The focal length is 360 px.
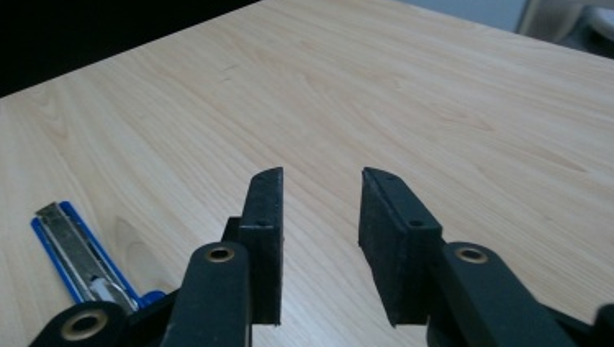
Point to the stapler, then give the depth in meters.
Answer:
(82, 251), 0.200 meters

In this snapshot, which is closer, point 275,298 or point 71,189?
point 275,298

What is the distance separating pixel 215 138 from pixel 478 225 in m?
0.23

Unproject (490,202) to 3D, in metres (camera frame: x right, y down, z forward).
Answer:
(0.128, 0.020, 0.253)

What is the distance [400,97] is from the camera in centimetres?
35.1

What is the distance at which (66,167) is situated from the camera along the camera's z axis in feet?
1.00

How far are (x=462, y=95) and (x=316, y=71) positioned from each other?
0.15 metres

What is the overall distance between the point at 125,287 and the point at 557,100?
0.38 meters

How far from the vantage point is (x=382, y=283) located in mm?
85

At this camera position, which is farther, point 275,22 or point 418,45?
point 275,22

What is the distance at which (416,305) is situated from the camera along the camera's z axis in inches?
3.06

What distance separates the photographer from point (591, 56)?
14.91 inches

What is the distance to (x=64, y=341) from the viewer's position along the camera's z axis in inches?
2.03

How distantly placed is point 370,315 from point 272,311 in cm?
13.9

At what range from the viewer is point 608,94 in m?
0.33

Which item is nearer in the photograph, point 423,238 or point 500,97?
point 423,238

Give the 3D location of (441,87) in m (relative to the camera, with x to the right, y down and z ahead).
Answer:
(0.133, -0.085, 0.358)

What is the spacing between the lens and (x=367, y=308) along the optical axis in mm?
204
